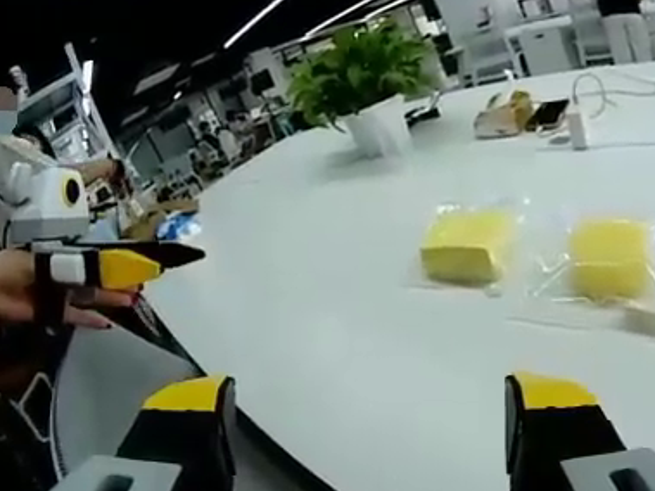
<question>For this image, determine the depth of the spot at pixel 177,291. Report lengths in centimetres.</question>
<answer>74.8 cm</answer>
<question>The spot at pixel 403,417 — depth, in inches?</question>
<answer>10.4 in</answer>
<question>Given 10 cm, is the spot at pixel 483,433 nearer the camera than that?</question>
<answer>no</answer>
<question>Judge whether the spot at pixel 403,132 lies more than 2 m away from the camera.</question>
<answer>no</answer>
